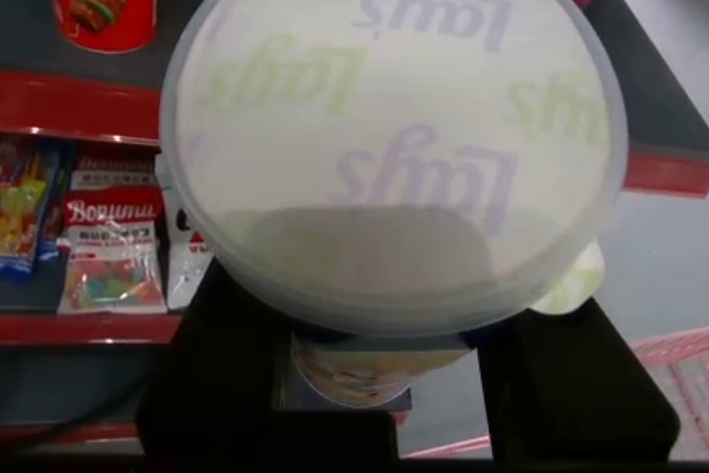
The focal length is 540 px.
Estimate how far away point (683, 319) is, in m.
1.759
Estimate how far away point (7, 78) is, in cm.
33.8
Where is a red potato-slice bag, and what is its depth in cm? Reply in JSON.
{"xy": [112, 279], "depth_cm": 69.0}
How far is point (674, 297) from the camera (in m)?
1.804
